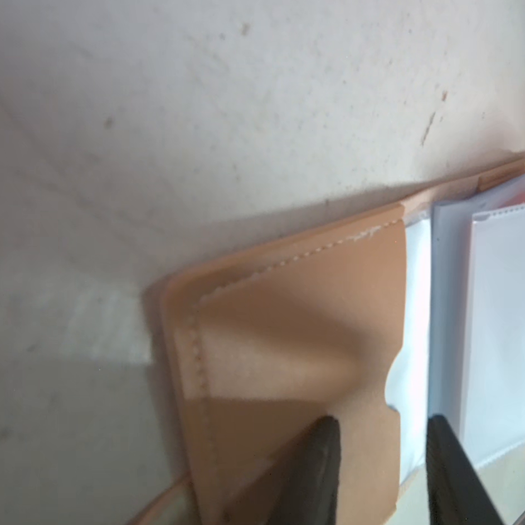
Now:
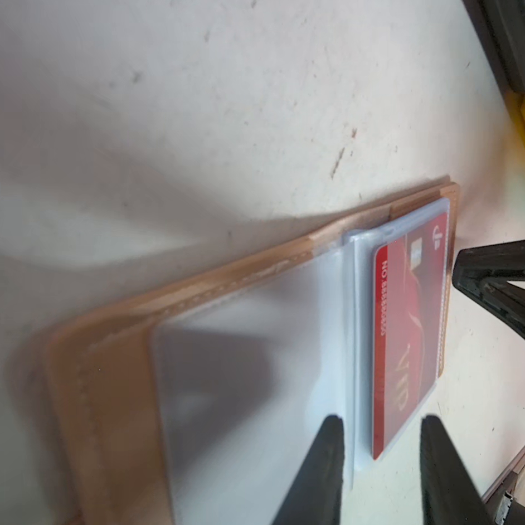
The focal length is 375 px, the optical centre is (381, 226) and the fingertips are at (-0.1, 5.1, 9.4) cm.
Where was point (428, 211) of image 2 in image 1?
[516, 185]
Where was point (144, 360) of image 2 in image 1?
[248, 317]
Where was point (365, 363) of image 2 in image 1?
[450, 345]
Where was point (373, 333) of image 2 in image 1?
[460, 310]
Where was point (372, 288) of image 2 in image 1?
[462, 263]
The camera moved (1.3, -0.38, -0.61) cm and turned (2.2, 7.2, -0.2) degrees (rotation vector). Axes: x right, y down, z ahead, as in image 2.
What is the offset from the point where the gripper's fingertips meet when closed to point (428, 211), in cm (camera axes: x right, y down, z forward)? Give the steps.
Match in image 1: (516, 185)
Lens distortion: small
Without the rotation = (516, 185) rotated by (-2.2, -7.2, 0.2) degrees = (465, 201)
Shift in x = 465 - 428 = 37 px
Pixels from centre = 465 - 381 = 84 px
Depth = (focal length * move right - pixels from centre * move ahead) / shift = (375 * 1.3 - 84 * (-0.61)) / 37 = (487.5 - (-51.24)) / 37 = 538.74 / 37 = 14.6 cm
Right of the camera = (x - centre x) * depth / focal length = (428 - 381) * 14.6 / 375 = 1.8 cm
Down from the camera = (y - centre y) * depth / focal length = (211 - 226) * 14.6 / 375 = -0.6 cm
Offset = (right, down, depth) - fingertips = (1.8, -0.6, 14.6) - (-0.1, 5.1, 9.4) = (1.9, -5.7, 5.2) cm
Is that point where the fingertips would close? no
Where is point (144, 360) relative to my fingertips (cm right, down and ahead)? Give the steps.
Match in image 1: (248, 317)
Lens distortion: small
Without the rotation = (248, 317) rotated by (-2.2, -7.2, 0.2) degrees = (190, 337)
Shift in x = 190 - 144 = 46 px
Pixels from centre = 190 - 381 = -191 px
Depth = (focal length * move right - pixels from centre * move ahead) / shift = (375 * 1.3 - (-191) * (-0.61)) / 46 = (487.5 - 116.51) / 46 = 370.99 / 46 = 8.1 cm
Right of the camera ~ -5.1 cm
Down from the camera ~ 2.7 cm
Offset = (right, down, depth) - fingertips = (-5.1, 2.7, 8.1) - (-0.1, 5.1, 9.4) = (-5.0, -2.4, -1.3) cm
Is that point where the fingertips would close? no
